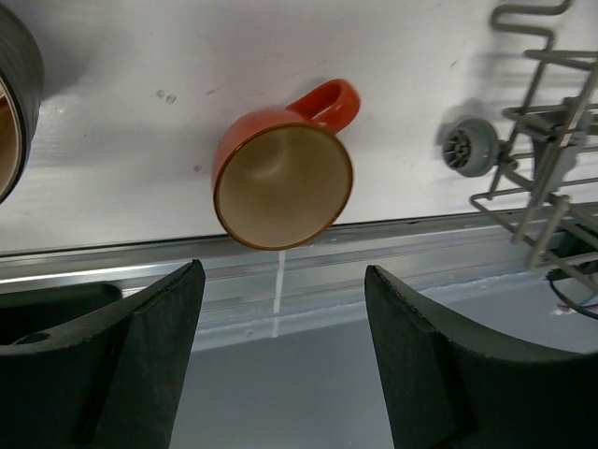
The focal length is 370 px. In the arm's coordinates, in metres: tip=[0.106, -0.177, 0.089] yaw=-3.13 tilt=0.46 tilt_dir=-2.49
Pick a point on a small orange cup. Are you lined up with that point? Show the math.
Small orange cup: at (283, 168)
Where the gripper would land: (262, 230)
Error right in the image ≈ 0.024 m
Error up in the image ≈ 0.010 m
Image right, in the arm's axes = (cos(yaw), sin(yaw)) = (cos(-3.13), sin(-3.13)) = (-1.000, -0.012)
Image up, in the arm's axes = (-sin(yaw), cos(yaw)) = (0.012, -1.000)
Move = error right * image right + error up * image up = 0.024 * (-1.000, -0.012) + 0.010 * (0.012, -1.000) = (-0.024, -0.010) m
Goal = tip + move = (0.106, -0.177) + (-0.024, -0.010) = (0.082, -0.187) m
Distance to move = sqrt((-0.024)^2 + (-0.010)^2) = 0.026 m
Lined up (within 0.02 m)? 0.026 >= 0.02, so no
